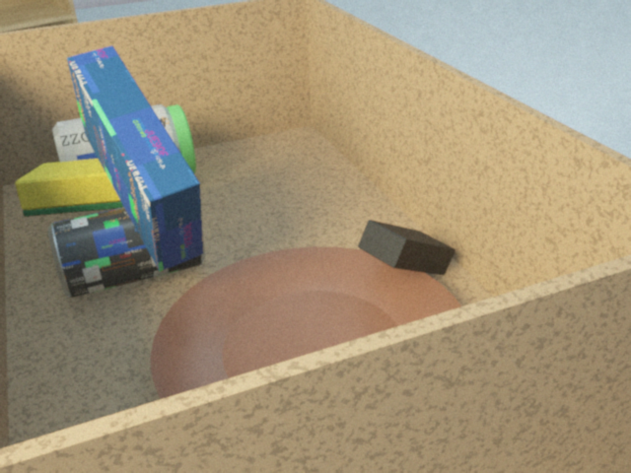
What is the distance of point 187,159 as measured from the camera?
2.355 feet

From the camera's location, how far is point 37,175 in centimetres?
60.1

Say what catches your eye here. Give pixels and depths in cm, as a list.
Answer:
- sponge (66,188): 59.0 cm

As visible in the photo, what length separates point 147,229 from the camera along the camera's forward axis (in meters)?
0.50

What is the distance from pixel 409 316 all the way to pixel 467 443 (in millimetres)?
210

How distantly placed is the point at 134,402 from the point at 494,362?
278 mm

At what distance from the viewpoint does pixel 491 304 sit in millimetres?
285

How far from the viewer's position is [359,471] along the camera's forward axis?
30.0 centimetres

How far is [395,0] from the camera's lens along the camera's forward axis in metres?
4.49

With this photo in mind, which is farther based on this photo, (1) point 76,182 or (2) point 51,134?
(2) point 51,134

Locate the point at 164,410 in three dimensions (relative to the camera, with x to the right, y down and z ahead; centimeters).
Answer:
(-5.5, 6.3, 24.1)

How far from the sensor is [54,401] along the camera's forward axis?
1.561 ft

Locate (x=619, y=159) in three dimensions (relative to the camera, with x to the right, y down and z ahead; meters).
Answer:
(0.181, -0.046, 0.397)

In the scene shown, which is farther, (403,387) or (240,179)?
(240,179)

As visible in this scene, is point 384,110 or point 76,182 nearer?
point 76,182

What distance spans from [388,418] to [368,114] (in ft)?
1.54

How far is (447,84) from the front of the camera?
55.0cm

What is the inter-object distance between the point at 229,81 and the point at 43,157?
234mm
